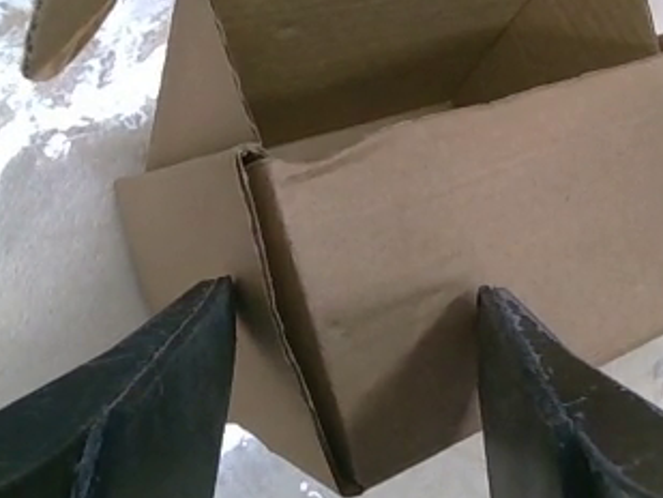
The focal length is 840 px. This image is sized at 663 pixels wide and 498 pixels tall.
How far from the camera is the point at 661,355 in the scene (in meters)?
0.30

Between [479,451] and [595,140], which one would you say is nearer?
[595,140]

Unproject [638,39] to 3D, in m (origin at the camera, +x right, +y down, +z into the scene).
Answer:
(0.072, -0.049, 0.186)

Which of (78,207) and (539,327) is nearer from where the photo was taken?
(539,327)

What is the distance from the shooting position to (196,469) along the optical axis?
0.12 m

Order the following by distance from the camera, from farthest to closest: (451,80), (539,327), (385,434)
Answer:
1. (451,80)
2. (385,434)
3. (539,327)

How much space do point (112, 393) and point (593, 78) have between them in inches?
4.40

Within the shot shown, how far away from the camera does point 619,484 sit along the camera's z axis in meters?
0.07

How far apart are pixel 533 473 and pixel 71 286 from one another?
159 mm

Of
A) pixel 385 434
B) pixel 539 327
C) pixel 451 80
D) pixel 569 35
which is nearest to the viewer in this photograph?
pixel 539 327

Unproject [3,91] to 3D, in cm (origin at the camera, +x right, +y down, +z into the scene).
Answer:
(-8.4, -4.1, 21.9)

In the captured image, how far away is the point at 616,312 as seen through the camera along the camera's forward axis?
159 millimetres

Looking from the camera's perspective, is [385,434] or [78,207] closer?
[385,434]

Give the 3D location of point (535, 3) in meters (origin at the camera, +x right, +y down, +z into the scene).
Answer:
(0.053, -0.063, 0.208)

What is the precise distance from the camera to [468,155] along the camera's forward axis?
0.15 metres

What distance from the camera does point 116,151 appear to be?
9.03 inches

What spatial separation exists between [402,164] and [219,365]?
44 mm

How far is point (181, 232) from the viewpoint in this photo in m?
0.17

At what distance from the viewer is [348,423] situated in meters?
0.14

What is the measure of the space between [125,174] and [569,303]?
129 millimetres

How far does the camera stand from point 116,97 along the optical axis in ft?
0.75
